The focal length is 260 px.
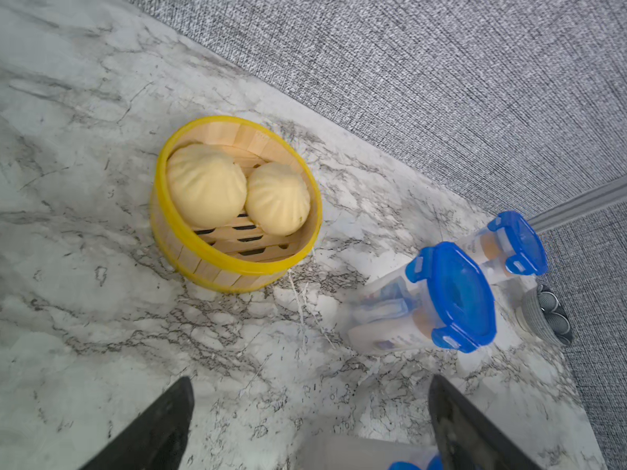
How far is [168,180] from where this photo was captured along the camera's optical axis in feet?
0.701

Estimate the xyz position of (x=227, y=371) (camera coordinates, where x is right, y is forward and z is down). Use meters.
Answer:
(-0.076, 0.228, 0.113)

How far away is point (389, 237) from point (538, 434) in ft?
1.303

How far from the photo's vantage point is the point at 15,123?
21.5 cm

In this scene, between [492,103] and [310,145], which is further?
[492,103]

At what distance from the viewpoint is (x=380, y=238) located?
421mm

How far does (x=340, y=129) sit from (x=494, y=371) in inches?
18.42

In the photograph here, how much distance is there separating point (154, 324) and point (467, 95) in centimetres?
57.8

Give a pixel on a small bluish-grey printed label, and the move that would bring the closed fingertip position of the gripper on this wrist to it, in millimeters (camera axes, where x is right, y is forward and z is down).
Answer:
(385, 345), offset (76, 176, 55)

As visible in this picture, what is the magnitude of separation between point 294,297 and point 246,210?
4.11 inches

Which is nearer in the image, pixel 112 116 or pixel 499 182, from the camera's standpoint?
pixel 112 116

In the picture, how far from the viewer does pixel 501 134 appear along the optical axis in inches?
21.65

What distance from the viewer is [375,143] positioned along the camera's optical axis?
55.7 cm

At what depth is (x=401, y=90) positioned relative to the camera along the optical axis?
0.477m

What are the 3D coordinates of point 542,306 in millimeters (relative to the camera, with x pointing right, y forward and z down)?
(484, 571, 143)

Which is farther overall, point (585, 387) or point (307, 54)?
point (585, 387)

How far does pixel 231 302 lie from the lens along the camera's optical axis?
0.254m

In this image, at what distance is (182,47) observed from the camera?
1.147ft
